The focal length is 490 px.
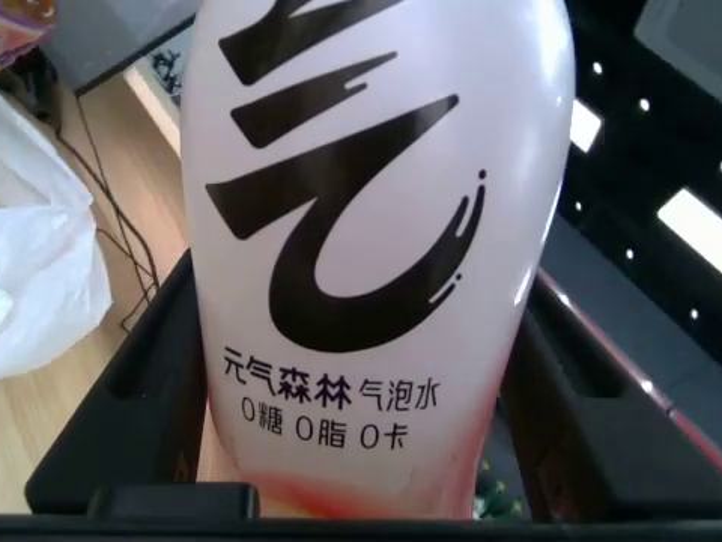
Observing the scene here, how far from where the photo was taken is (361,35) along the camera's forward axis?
6.1 centimetres

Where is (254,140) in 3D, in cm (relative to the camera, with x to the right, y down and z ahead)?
(-1.5, -1.8, 6.6)

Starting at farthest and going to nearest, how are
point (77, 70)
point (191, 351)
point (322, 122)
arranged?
point (77, 70) → point (191, 351) → point (322, 122)

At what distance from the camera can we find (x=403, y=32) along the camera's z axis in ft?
0.200

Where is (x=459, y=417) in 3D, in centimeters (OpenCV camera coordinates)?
(1.7, 2.6, 8.8)

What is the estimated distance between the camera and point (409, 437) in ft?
0.280

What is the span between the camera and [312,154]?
0.066 m

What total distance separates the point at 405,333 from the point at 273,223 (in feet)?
0.085

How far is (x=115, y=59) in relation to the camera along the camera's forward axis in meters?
0.590

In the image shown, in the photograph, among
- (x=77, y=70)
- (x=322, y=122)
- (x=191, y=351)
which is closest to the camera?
(x=322, y=122)

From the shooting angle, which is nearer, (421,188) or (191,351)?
(421,188)

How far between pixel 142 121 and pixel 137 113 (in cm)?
1.4

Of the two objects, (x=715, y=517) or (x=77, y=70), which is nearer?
(x=715, y=517)

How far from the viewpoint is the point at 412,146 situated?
0.065 m

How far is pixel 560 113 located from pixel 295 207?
4.0 centimetres

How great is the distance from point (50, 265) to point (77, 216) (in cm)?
6.9

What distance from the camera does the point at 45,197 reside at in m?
0.413

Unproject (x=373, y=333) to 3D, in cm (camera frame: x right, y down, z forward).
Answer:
(0.2, 1.0, 7.5)

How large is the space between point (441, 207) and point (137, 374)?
0.059 metres

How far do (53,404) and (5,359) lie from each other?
99mm

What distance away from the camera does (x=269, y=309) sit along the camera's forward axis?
0.075 m

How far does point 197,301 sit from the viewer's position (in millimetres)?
88

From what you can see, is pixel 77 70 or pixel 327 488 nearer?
pixel 327 488
